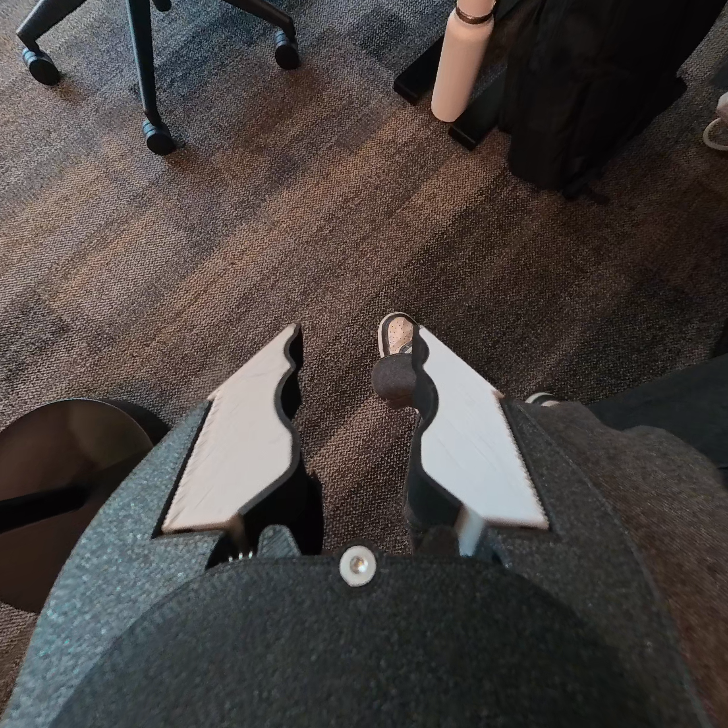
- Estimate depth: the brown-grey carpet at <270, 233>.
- About 0.751m from the camera.
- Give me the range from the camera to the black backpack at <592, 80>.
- About 0.553m from the camera.
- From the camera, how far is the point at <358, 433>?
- About 0.676m from the camera.
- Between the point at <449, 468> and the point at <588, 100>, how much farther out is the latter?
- The point at <588, 100> sits 0.505m further back.
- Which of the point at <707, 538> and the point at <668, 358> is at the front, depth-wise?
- It's the point at <707, 538>.
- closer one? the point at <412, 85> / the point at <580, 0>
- the point at <580, 0>
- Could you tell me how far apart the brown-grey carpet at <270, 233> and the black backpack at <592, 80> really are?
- approx 0.678m
